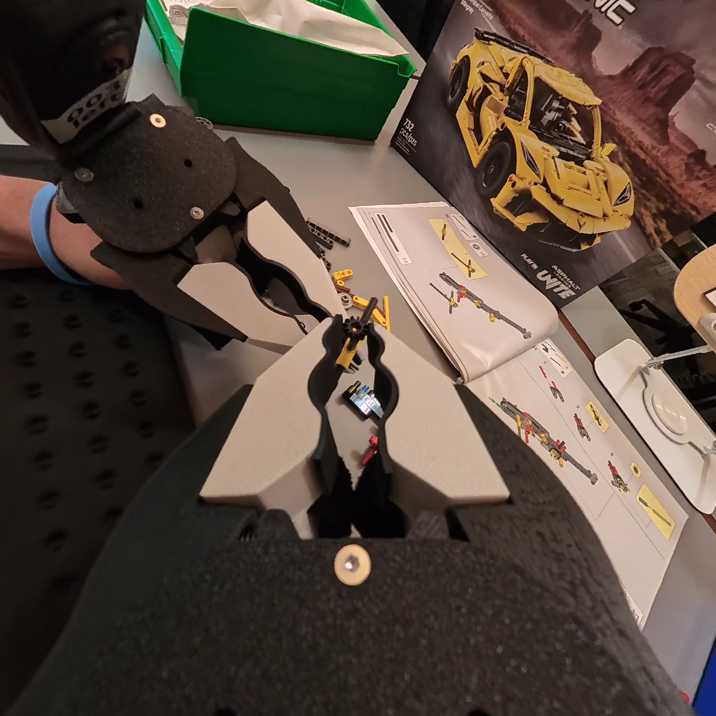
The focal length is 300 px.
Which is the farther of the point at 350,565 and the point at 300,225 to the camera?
the point at 300,225

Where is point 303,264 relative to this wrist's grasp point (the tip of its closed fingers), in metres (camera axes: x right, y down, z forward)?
(-0.029, -0.036, 0.012)

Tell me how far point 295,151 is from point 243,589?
1.558 feet

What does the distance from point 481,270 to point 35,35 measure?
43.8 cm

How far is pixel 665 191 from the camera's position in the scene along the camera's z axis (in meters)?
0.333

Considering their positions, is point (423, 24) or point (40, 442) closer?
point (40, 442)

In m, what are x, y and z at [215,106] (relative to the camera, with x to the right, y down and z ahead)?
(-0.164, -0.290, 0.346)

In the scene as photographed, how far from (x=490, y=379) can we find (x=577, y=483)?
0.139 metres

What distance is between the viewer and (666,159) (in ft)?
1.050

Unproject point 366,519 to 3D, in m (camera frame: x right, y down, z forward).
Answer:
(0.007, 0.124, 0.231)

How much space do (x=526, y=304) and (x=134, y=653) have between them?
44.9cm

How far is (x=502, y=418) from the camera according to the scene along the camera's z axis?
0.321 m

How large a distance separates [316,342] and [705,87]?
457mm

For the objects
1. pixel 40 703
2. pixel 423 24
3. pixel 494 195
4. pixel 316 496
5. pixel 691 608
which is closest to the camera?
pixel 40 703

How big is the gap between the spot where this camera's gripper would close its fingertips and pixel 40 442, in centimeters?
18.7

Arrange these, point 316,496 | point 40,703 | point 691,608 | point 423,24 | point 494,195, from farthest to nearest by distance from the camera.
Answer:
1. point 423,24
2. point 494,195
3. point 691,608
4. point 316,496
5. point 40,703

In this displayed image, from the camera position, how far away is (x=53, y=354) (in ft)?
0.615

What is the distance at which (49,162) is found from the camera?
24.2 centimetres

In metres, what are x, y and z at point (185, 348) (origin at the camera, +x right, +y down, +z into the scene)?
(-0.137, -0.008, 0.238)

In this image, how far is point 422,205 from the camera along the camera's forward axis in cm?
45.5

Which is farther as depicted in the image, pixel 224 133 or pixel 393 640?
pixel 224 133

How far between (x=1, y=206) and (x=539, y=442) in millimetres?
465

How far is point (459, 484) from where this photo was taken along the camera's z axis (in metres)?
0.066

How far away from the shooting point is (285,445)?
2.96 inches

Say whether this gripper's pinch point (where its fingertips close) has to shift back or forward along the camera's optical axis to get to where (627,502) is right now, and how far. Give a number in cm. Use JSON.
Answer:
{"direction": "forward", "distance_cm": 18.1}

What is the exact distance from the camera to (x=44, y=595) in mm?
144

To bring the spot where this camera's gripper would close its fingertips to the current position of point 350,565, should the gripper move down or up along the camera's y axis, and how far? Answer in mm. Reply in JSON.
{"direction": "down", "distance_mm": 51}
